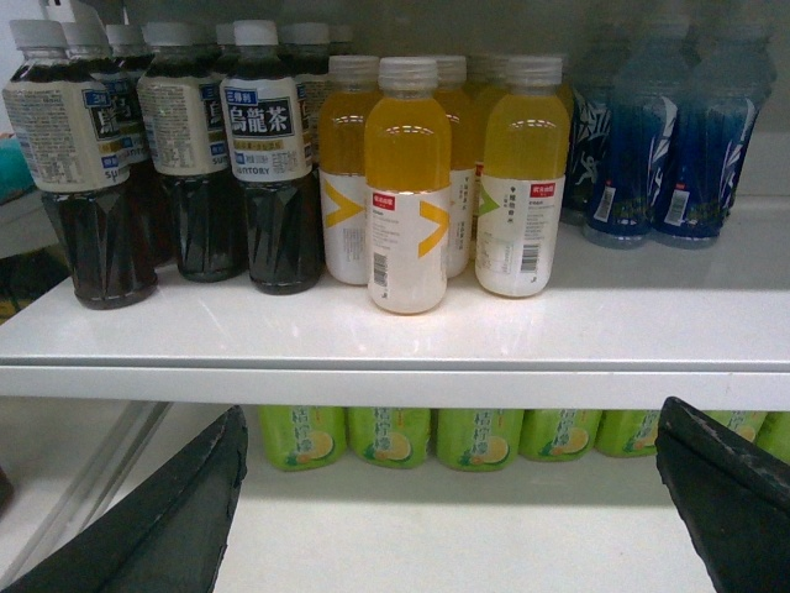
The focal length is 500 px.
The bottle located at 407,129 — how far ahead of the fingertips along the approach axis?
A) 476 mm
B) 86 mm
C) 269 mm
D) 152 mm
C) 269 mm
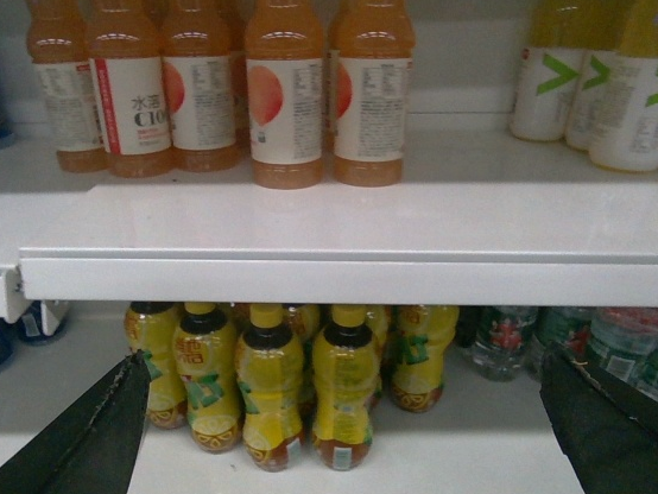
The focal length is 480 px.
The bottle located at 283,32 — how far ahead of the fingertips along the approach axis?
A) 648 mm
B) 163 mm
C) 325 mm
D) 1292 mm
C) 325 mm
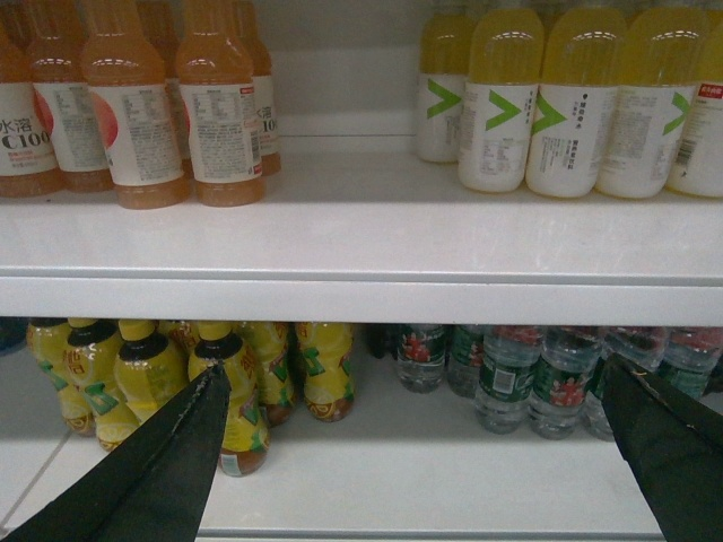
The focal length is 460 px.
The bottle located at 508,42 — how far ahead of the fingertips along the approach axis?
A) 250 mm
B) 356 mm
B) 356 mm
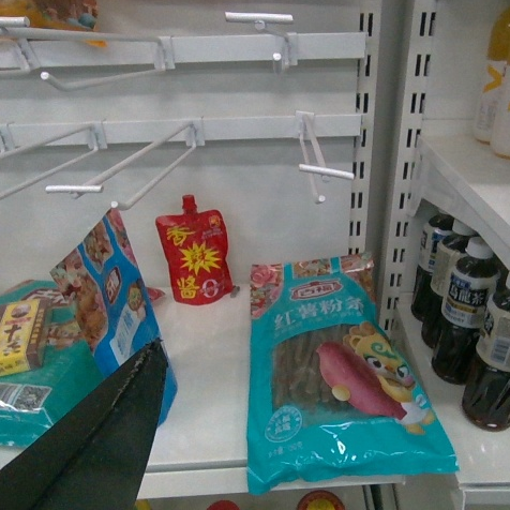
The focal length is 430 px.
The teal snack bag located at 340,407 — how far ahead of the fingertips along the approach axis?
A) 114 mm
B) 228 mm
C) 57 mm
B) 228 mm
